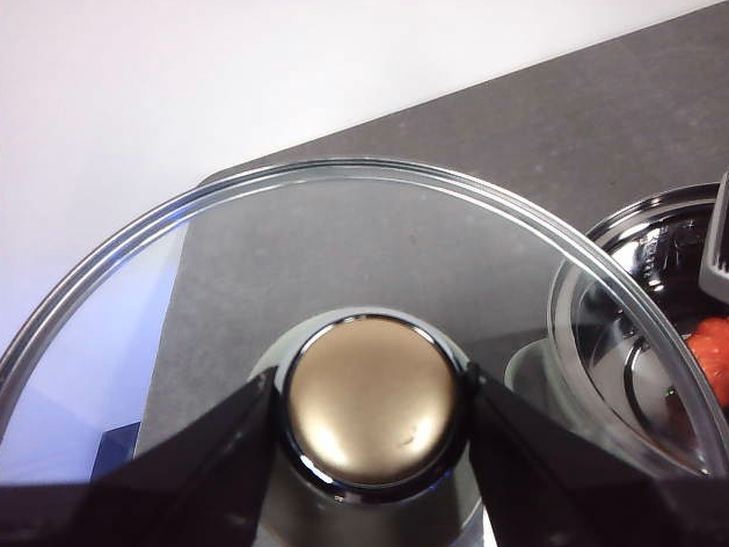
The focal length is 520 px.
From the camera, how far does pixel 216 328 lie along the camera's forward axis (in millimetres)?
669

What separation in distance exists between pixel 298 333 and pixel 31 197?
0.905 metres

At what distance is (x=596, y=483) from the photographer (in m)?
0.073

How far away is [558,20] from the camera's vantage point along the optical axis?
75.7cm

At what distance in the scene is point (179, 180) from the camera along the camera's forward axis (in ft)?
2.856

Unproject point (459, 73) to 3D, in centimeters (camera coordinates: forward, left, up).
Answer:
(80.0, -14.4, 30.4)

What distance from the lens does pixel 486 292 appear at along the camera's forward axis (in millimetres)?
563

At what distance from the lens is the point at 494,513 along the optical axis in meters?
0.102

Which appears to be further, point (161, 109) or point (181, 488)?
point (161, 109)

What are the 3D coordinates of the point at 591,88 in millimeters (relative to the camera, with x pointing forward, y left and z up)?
(733, -316, 257)

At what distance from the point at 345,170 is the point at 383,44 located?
0.629 metres

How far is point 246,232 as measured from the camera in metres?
0.780

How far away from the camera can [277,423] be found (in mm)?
115

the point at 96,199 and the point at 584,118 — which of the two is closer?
the point at 584,118

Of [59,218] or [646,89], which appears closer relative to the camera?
[646,89]

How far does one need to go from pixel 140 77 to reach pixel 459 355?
30.10 inches

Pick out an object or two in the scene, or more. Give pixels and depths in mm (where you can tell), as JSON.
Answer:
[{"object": "glass lid", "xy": [341, 227]}, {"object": "steamer", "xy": [641, 334], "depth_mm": 175}]

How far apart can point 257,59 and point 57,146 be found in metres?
0.333
